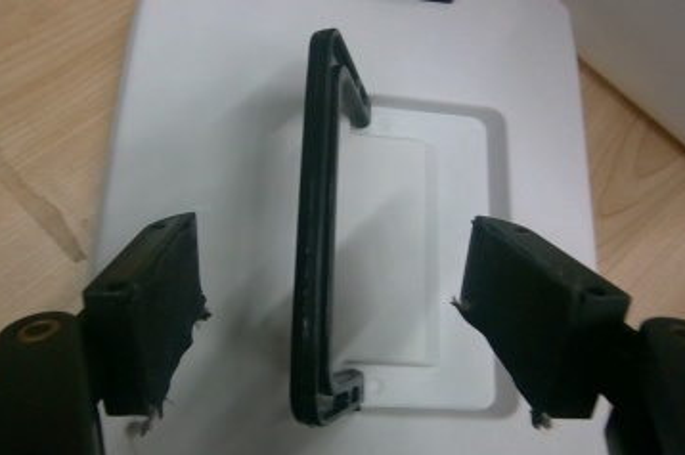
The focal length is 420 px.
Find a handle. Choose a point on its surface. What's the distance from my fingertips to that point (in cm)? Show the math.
Where the fingertips would meet: at (330, 257), depth ≈ 11.4 cm
Handle: at (316, 192), depth ≈ 10.0 cm
Forward = object depth - fingertip depth = 10.0 - 11.4 = -1.4 cm
Right of the fingertips ≈ -0.4 cm
Down from the fingertips ≈ -1.7 cm
Distance = sqrt(forward^2 + right^2 + down^2) = sqrt((-1.4)^2 + (-0.4)^2 + (-1.7)^2) = 2.2 cm
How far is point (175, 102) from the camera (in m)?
0.150
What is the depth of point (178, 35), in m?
0.156
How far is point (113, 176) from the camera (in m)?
0.142
